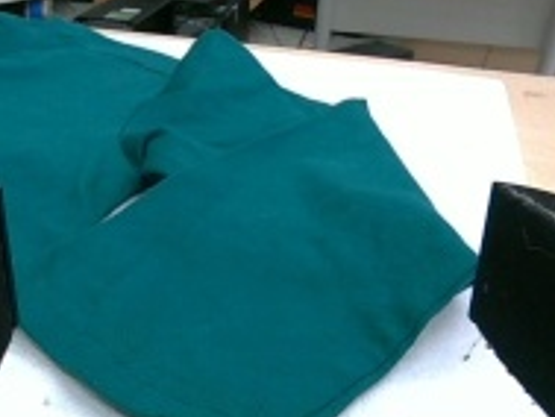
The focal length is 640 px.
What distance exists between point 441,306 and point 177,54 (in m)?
0.296

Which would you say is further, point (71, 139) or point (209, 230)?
point (71, 139)

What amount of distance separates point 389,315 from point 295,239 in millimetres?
47

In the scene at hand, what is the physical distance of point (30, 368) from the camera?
0.562 feet

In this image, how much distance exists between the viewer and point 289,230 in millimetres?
229

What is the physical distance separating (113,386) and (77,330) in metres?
0.024

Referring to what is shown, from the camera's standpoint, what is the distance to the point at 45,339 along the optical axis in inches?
7.00

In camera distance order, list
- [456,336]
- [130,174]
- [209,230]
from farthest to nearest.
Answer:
[130,174] → [209,230] → [456,336]

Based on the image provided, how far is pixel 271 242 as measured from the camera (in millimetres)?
222

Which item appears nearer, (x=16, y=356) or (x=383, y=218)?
(x=16, y=356)

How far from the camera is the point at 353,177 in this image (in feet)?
0.839

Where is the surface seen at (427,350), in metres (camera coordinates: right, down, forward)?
(0.043, 0.042, 0.192)

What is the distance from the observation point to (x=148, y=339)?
0.180 m

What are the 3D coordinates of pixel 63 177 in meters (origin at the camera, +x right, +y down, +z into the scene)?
(-0.087, -0.013, 0.251)

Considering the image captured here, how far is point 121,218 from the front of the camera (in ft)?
0.729

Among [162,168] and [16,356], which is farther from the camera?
[162,168]

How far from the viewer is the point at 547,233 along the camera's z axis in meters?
0.098

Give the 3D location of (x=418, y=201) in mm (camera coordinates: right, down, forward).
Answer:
(48, -2, 233)

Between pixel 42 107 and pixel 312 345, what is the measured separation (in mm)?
208

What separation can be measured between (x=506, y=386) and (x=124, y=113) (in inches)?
8.48

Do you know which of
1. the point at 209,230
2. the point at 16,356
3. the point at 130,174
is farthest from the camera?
the point at 130,174

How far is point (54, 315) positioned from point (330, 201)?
10.8cm

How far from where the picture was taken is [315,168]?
10.31 inches
